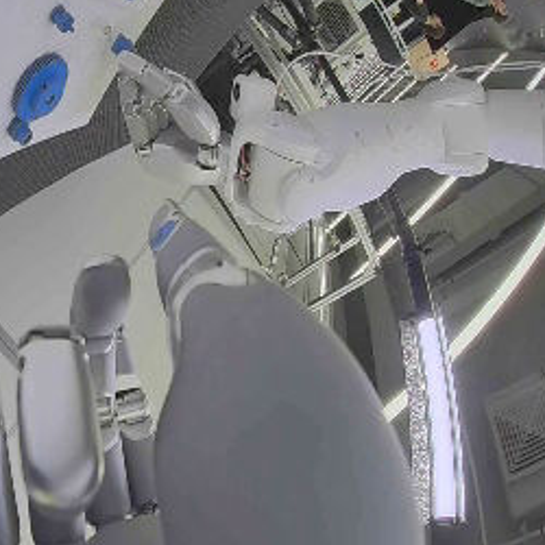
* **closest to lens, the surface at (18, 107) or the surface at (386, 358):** surface at (18, 107)
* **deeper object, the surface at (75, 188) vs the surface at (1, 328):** surface at (75, 188)
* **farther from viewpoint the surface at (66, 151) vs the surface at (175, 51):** surface at (175, 51)
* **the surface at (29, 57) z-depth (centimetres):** 17.1
